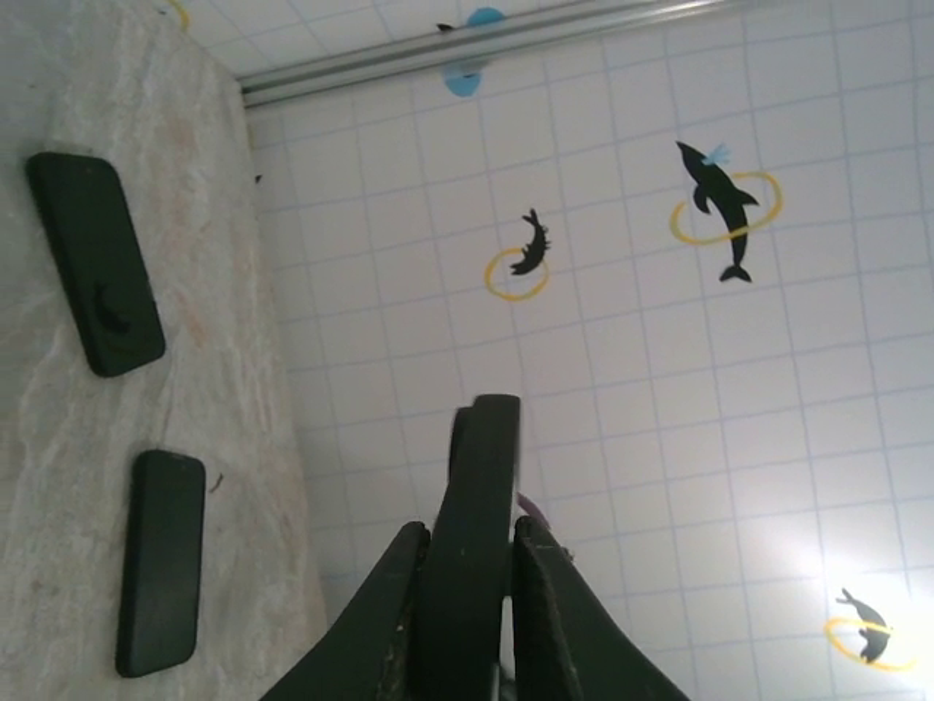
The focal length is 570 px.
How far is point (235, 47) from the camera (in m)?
0.65
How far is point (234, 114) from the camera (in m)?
0.65
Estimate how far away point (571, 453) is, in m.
0.73
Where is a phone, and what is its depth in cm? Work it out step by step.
Pixel: (79, 197)
Edges: (65, 154), (135, 368)
Span in the image = √((135 − 65)² + (368 − 154)²) = 225 px
Physical span ≈ 14.9 cm
Depth = focal length × physical span ÷ span in the image = 570 × 14.9 ÷ 225 = 37.7 cm
